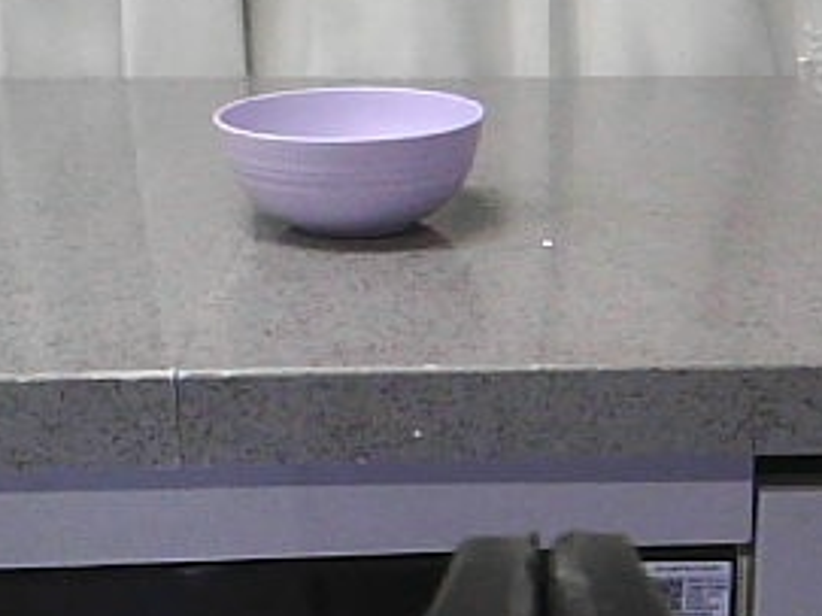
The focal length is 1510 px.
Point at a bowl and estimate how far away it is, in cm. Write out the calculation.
Pixel: (338, 159)
Endpoints: (232, 160), (471, 160)
Span in pixels = 471 - 232 = 239 px
Actual span ~ 11.4 cm
Depth = focal length * actual span / span in pixels = 1510 * 11.4 / 239 = 72.0 cm
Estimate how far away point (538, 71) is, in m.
1.196
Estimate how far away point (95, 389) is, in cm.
57.0
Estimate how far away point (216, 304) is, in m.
0.649
